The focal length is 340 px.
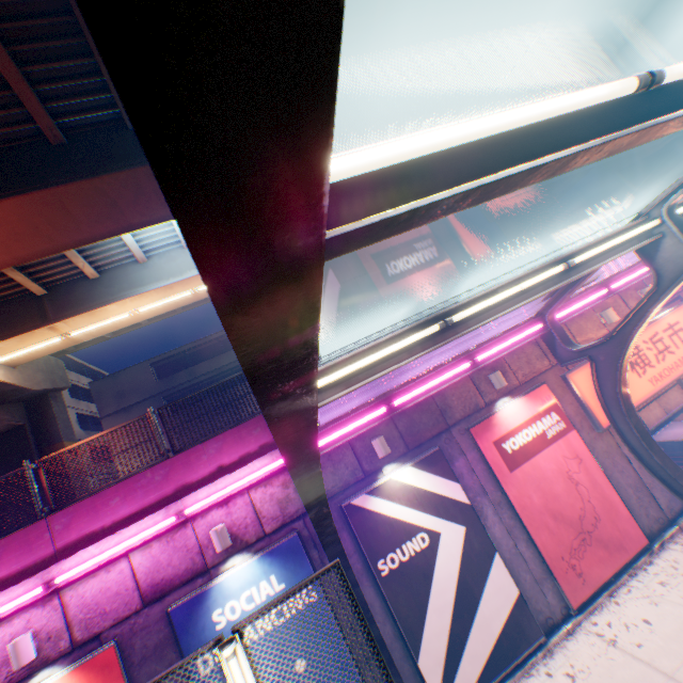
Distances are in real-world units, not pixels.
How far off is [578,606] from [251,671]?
8145 millimetres

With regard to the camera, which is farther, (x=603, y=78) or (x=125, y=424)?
(x=603, y=78)

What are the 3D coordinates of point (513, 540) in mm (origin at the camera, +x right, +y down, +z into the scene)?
(3961, 4574, 7848)

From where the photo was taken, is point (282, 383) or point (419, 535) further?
point (419, 535)

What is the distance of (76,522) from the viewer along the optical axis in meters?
6.64

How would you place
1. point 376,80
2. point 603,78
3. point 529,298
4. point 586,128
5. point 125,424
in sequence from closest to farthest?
point 586,128, point 529,298, point 125,424, point 376,80, point 603,78

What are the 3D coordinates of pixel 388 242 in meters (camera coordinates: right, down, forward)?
(5.00, -10.40, 35.97)

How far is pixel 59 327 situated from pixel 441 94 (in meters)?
15.6

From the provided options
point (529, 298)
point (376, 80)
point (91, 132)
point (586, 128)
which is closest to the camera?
point (586, 128)

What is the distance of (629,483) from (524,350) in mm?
4167

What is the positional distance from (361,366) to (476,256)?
1433 inches

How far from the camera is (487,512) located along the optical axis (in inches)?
313

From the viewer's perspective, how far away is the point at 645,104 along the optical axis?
2.25 meters

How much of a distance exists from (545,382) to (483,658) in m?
6.39

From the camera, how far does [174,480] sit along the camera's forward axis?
7.13 metres

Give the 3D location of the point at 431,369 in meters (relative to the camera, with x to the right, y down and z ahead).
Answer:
(2.28, 0.71, 8.63)

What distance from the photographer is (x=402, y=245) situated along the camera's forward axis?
119 feet

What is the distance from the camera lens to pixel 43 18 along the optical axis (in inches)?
263

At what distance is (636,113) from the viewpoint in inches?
86.4

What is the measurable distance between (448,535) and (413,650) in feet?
7.23

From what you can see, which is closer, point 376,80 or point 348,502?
point 348,502

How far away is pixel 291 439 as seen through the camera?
2.18 m

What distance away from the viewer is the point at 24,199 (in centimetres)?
782
